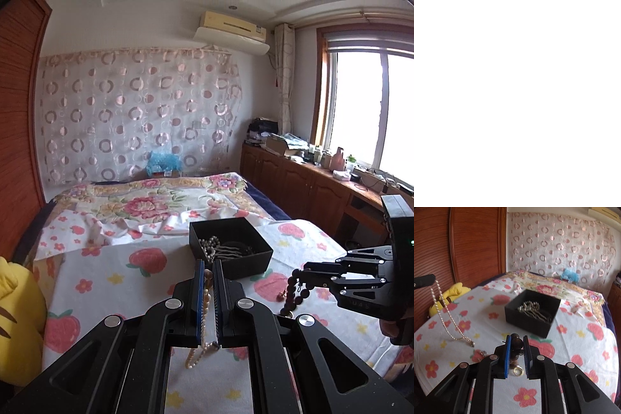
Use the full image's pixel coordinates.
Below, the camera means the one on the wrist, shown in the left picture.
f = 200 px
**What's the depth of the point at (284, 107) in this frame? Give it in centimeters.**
192 cm

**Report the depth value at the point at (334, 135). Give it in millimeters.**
1705 mm

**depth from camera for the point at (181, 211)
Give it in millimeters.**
1127 mm

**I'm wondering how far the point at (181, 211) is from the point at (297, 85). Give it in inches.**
79 in

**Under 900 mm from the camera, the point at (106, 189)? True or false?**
false

